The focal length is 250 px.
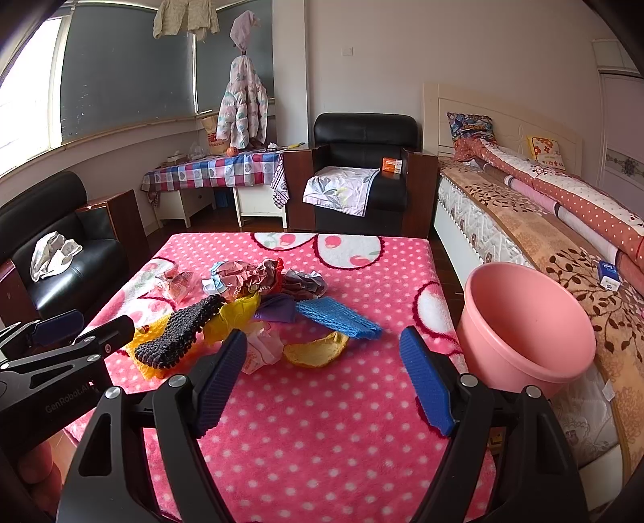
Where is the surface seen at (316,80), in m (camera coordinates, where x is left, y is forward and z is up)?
(0.054, 1.704, 1.587)

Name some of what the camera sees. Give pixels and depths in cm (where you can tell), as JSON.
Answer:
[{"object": "yellow scrap", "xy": [318, 352], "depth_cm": 24.4}, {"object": "pink bucket", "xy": [527, 326], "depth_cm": 32.1}, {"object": "black foam net", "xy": [177, 338]}, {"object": "blue foam net", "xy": [338, 318]}, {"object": "bed", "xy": [539, 223]}]

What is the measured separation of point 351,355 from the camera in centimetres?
24.7

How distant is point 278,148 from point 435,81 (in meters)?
1.427

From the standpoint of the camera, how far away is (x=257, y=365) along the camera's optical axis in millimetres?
207

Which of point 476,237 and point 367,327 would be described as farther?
point 476,237

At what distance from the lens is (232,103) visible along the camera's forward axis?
1.454 meters

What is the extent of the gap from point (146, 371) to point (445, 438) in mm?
288

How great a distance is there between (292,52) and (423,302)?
222.0 centimetres

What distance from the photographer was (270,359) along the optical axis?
208 mm

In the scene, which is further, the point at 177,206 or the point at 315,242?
the point at 177,206

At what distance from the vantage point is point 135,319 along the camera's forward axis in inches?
11.06

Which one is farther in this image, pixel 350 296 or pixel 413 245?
pixel 413 245

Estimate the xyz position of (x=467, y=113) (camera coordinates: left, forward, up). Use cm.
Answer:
(-114.3, 144.6, 120.5)

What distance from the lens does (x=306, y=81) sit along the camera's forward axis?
1.636 m

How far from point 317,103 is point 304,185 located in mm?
967

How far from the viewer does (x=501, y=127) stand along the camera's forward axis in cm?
140.2

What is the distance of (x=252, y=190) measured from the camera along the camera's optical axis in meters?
1.638
